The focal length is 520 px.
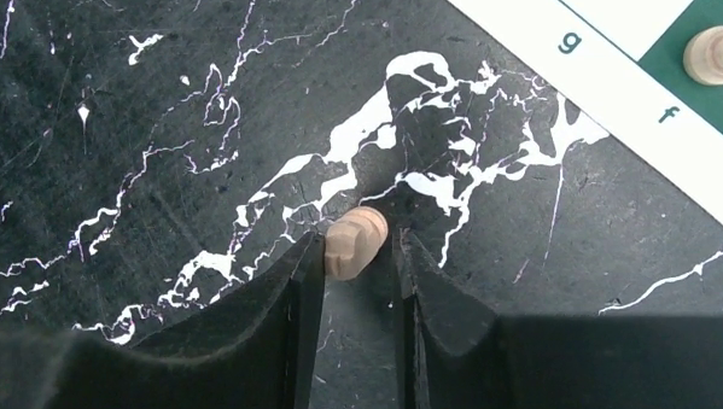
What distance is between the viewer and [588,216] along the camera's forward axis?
164 mm

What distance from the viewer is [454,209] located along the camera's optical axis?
0.568ft

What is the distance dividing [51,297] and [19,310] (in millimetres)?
16

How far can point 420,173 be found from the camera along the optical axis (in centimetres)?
17.3

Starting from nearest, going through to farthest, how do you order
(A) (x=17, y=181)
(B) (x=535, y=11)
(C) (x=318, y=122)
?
(B) (x=535, y=11) < (C) (x=318, y=122) < (A) (x=17, y=181)

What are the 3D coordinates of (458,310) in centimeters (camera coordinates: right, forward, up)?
(1.6, 8.8, -1.8)

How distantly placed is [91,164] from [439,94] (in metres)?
0.131

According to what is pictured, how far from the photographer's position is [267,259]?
0.625 ft

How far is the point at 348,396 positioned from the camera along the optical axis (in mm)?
195

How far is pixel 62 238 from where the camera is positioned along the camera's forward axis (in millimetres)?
206

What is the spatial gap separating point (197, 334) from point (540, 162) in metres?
0.123

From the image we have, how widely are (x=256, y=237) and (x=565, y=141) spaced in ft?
0.361

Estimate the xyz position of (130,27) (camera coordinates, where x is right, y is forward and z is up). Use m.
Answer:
(-0.081, 0.184, 0.062)

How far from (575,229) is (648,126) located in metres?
0.039

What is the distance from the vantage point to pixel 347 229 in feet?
0.516

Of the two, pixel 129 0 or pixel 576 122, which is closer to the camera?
pixel 576 122

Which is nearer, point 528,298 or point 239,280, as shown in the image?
point 528,298

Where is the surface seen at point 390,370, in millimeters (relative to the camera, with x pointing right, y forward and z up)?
(10, 189, -59)

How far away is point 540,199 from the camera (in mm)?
167

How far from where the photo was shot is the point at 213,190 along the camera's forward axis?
0.190 metres

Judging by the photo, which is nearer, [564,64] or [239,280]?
[564,64]

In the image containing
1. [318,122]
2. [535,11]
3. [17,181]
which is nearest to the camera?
[535,11]
